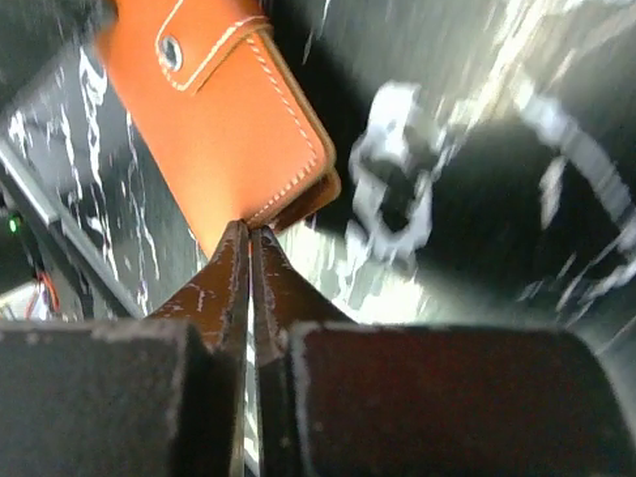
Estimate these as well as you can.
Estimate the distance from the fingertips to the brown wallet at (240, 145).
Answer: 3.0 cm
